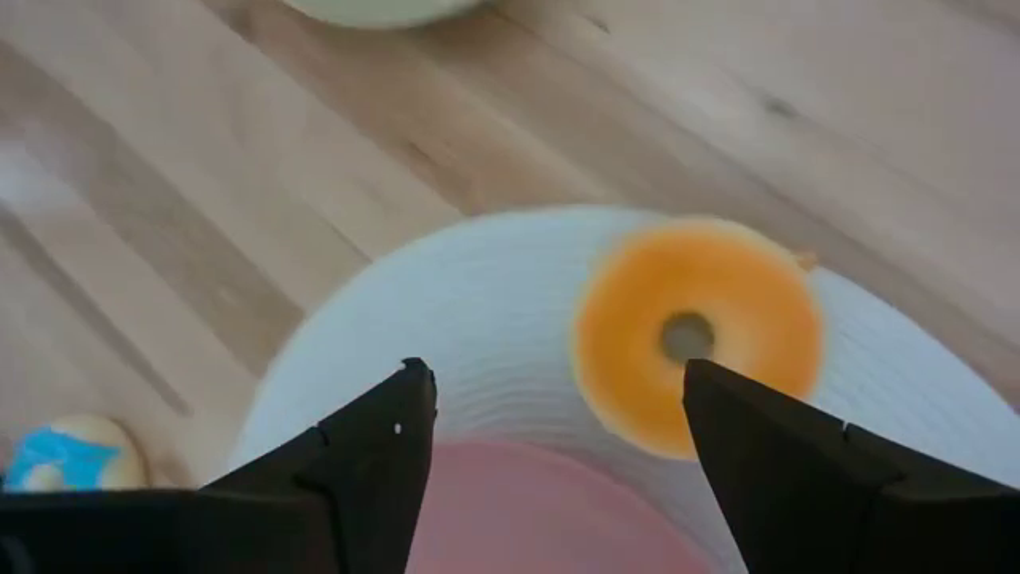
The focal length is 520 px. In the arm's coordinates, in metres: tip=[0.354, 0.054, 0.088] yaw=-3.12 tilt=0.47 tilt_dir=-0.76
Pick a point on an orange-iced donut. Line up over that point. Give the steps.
Orange-iced donut: pixel (697, 337)
Going straight down, the gripper lands at: (612, 339)
Gap right in the image ≈ 0.027 m
Gap up in the image ≈ 0.001 m
Image right, in the arm's axes = (cos(yaw), sin(yaw)) = (cos(-3.12), sin(-3.12)) = (-1.000, -0.022)
Image up, in the arm's axes = (-sin(yaw), cos(yaw)) = (0.022, -1.000)
Move = gap right × image right + gap up × image up = 0.027 × (-1.000, -0.022) + 0.001 × (0.022, -1.000) = (-0.027, -0.002) m
Target = tip + move = (0.354, 0.054) + (-0.027, -0.002) = (0.327, 0.052) m
Length of the move = √((-0.027)² + (-0.002)²) = 0.027 m
Lined up before the move (within 0.02 m)? 0.027 ≥ 0.02, so no
